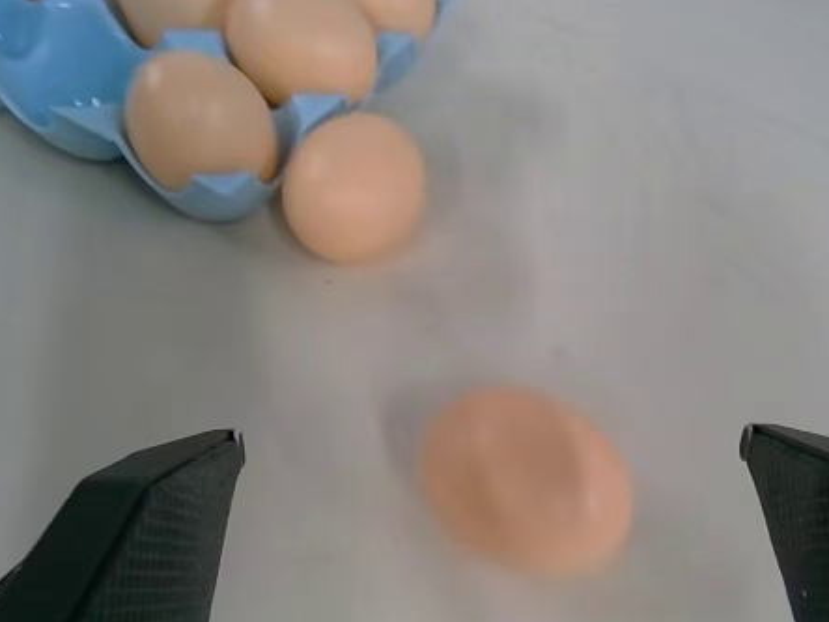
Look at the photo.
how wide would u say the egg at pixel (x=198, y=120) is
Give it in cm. ~3.9 centimetres
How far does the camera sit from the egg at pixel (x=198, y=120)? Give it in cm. ~20.1 centimetres
